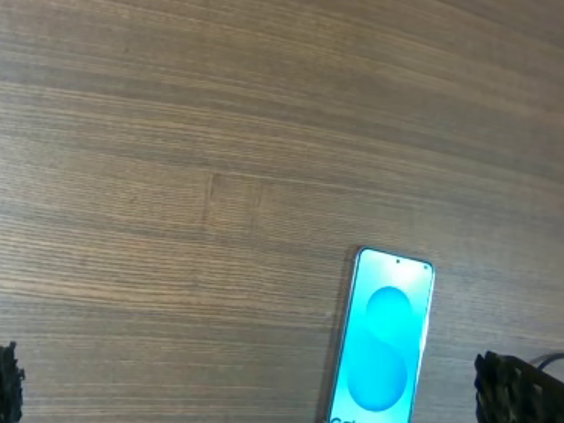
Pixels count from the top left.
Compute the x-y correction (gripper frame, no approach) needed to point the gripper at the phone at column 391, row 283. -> right 10.5 centimetres, then down 15.7 centimetres
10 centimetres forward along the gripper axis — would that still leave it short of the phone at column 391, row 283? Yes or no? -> yes
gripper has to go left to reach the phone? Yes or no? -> no
